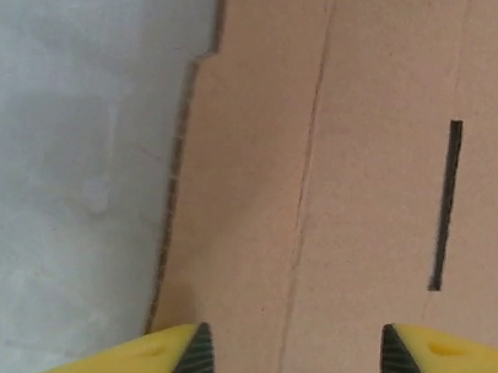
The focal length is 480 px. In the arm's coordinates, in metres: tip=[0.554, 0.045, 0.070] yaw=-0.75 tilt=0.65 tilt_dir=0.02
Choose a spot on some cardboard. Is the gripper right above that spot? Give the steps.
Cardboard: pixel (363, 39)
Going straight down, the gripper lands at: (217, 293)
Gap right in the picture ≈ 0.046 m
Gap up in the picture ≈ 0.073 m
Picture right, in the arm's axes = (cos(yaw), sin(yaw)) = (cos(-0.75), sin(-0.75)) = (0.732, -0.682)
Picture up, in the arm's axes = (-sin(yaw), cos(yaw)) = (0.682, 0.732)
Move = gap right × picture right + gap up × picture up = 0.046 × (0.732, -0.682) + 0.073 × (0.682, 0.732) = (0.083, 0.022) m
Goal = tip + move = (0.554, 0.045) + (0.083, 0.022) = (0.637, 0.067) m
Distance to move = √(0.083² + 0.022²) = 0.086 m
Lined up (within 0.02 m)? 0.086 ≥ 0.02, so no
